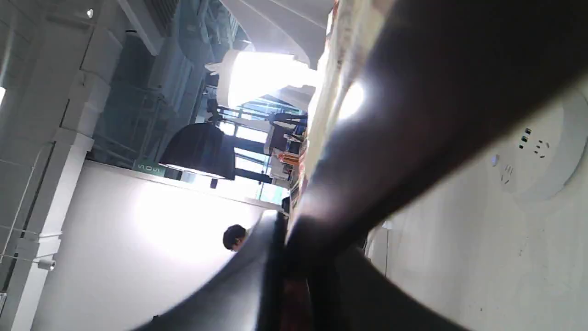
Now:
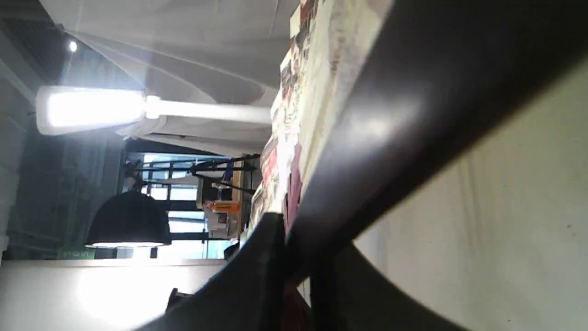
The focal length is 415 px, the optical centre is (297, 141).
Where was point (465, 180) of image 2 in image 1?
out of view
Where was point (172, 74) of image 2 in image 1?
[272, 18]
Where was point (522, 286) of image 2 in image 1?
out of view
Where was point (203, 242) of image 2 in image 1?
[259, 183]
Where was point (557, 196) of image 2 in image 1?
out of view
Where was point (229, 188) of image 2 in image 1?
[299, 143]
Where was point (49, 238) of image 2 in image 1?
[126, 149]
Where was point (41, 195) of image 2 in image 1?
[126, 108]
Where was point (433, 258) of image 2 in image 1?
out of view
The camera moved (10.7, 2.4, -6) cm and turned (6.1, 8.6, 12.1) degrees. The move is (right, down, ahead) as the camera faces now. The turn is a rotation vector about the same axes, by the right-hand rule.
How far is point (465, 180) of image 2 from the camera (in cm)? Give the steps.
Match in image 1: out of view, so can't triangulate
Estimated depth ~ 37.3 cm
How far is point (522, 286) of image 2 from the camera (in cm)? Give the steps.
Match in image 1: out of view, so can't triangulate
Estimated depth ~ 30.3 cm
